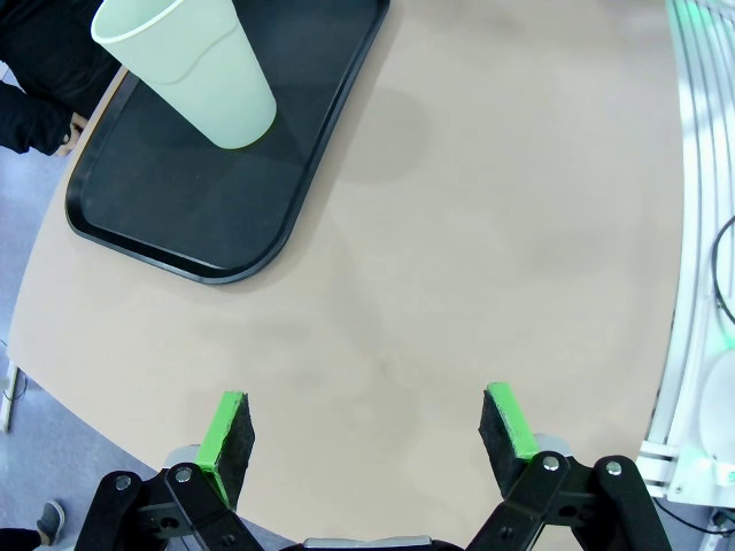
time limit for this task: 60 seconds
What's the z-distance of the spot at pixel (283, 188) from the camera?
313 mm

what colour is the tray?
black

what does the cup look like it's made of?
it looks like it's made of plastic.

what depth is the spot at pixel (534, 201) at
286 mm

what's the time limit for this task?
the time limit is 60 seconds.

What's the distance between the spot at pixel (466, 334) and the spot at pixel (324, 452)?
128 mm

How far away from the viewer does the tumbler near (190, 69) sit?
219 mm

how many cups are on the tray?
there is one cup on the tray.

